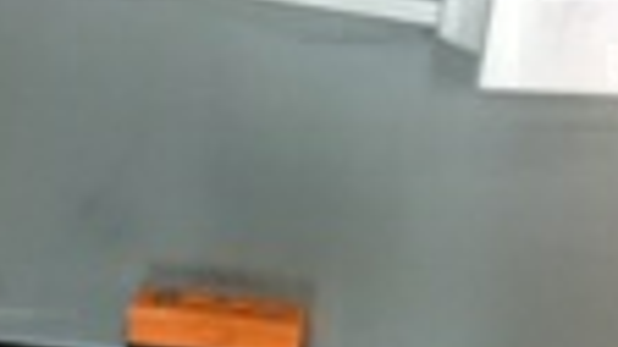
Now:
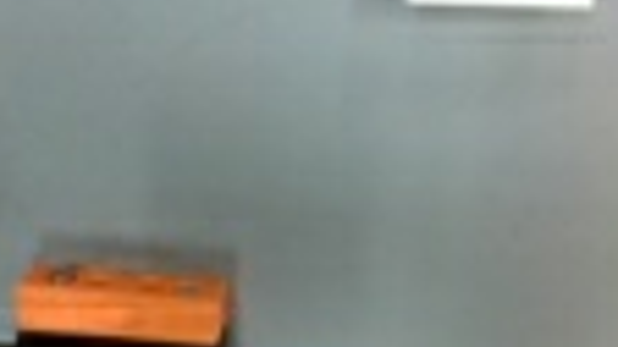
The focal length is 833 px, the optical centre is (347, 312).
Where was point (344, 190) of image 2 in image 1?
[410, 234]
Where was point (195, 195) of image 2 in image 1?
[283, 234]
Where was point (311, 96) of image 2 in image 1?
[387, 155]
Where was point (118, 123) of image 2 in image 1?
[223, 173]
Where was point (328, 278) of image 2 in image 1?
[391, 307]
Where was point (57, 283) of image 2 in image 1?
[162, 306]
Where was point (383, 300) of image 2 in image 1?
[438, 328]
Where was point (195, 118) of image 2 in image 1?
[288, 170]
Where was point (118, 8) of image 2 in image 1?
[231, 79]
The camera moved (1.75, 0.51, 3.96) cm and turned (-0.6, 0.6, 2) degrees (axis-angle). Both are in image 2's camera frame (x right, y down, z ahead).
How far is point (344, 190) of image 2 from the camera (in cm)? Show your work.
Same point in image 1: (410, 234)
Lens distortion: small
With the camera's turn undone = (410, 234) rotated by (0.6, -0.6, -2) degrees = (398, 223)
Shift in x = 398 - 344 = 54 px
Pixels from centre = 398 - 347 = 51 px
Depth = (focal length × move right - pixels from centre × move ahead) / shift = (833 × 1.75 - 51 × 3.96) / 54 = (1457.75 - 201.96) / 54 = 1255.79 / 54 = 23.3 cm
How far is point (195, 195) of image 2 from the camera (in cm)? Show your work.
Same point in image 1: (283, 234)
Lens distortion: small
With the camera's turn undone = (283, 234) rotated by (0.6, -0.6, -2) degrees = (271, 228)
Shift in x = 271 - 195 = 76 px
Pixels from centre = 271 - 347 = -76 px
Depth = (focal length × move right - pixels from centre × move ahead) / shift = (833 × 1.75 - (-76) × 3.96) / 76 = (1457.75 - (-300.96)) / 76 = 1758.71 / 76 = 23.1 cm
